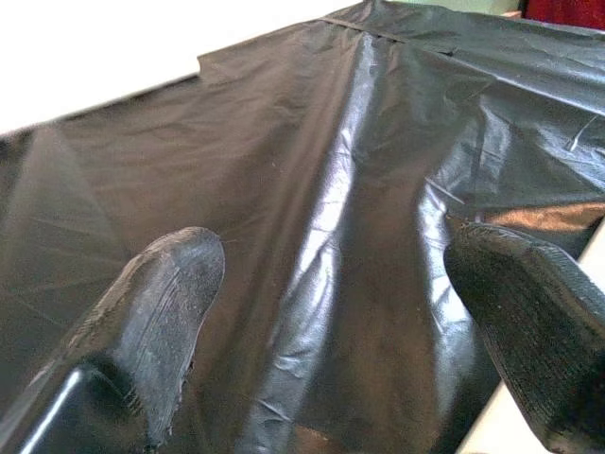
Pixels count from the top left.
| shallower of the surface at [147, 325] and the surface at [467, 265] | the surface at [147, 325] |
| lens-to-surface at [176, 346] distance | 7.1 cm |
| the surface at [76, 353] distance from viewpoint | 5.6 cm |
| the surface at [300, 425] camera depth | 15.9 cm |
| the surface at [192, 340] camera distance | 8.0 cm |
